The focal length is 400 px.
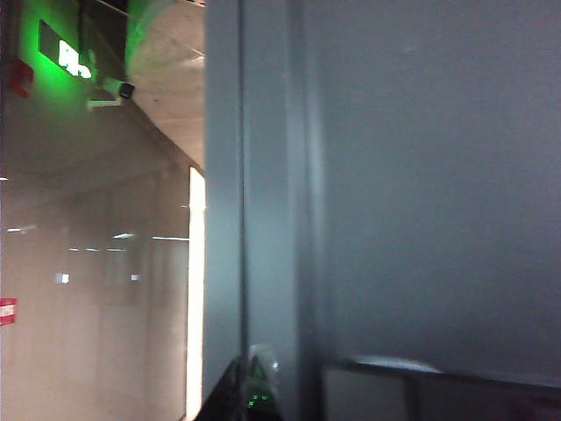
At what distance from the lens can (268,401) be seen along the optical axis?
0.08m

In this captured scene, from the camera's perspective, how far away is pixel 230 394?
0.08 metres

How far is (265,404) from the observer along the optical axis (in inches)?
3.10
